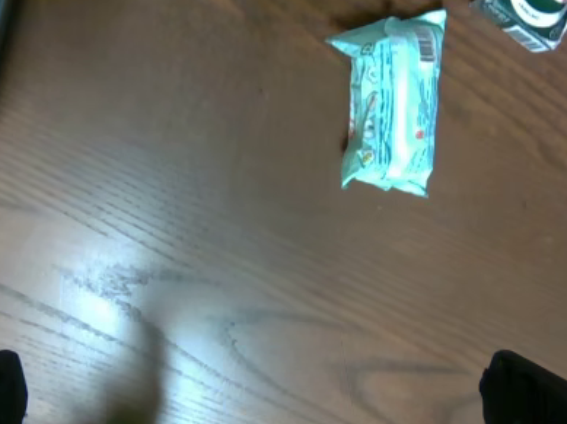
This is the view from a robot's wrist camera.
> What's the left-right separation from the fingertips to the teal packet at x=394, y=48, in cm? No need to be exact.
Right by 9 cm.
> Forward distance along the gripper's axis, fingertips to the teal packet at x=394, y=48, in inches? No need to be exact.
10 in.
